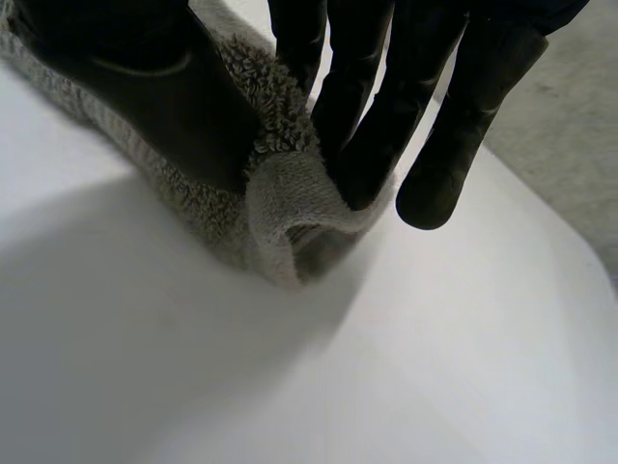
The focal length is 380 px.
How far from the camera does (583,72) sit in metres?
0.513

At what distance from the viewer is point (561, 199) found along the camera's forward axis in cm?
58.1

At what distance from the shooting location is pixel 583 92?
1.708 ft

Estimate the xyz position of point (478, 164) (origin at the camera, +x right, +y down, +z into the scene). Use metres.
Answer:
(0.229, -0.085, 0.502)

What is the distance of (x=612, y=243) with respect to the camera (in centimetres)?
57.2

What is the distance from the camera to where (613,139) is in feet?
1.722

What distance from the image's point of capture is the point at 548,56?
52.3 centimetres

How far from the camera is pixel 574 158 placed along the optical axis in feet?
1.817

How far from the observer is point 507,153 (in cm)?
59.1

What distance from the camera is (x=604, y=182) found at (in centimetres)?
54.8
